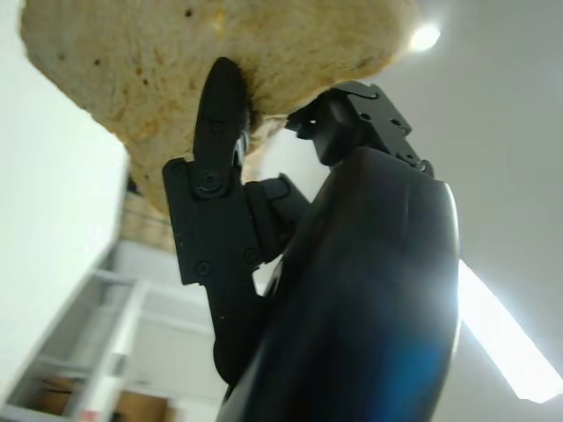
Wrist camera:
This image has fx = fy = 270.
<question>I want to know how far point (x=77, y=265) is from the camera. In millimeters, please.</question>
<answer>Roughly 497 mm.</answer>
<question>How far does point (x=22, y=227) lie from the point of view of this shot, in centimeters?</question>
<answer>Roughly 28.1 cm.</answer>
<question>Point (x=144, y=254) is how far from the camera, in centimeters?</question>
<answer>Roughly 332.7 cm.</answer>
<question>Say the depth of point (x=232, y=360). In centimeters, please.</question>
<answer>Roughly 6.9 cm.</answer>
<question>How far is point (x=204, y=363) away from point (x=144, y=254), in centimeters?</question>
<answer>Roughly 149.4 cm.</answer>
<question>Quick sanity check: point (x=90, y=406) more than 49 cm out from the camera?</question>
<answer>Yep.</answer>
